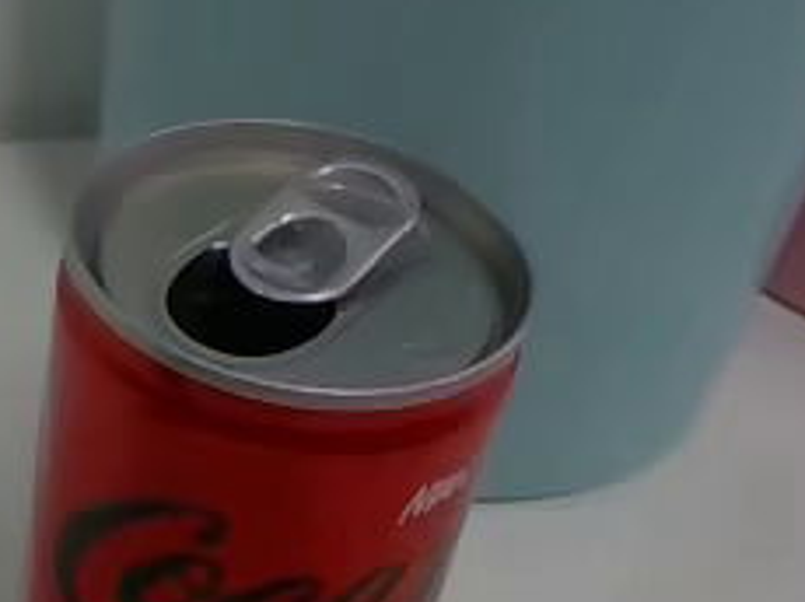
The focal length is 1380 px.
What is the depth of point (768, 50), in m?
0.223
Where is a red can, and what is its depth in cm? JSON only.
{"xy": [264, 554], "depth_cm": 14.4}
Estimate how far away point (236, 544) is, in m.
0.144
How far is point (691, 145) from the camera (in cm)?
23.0
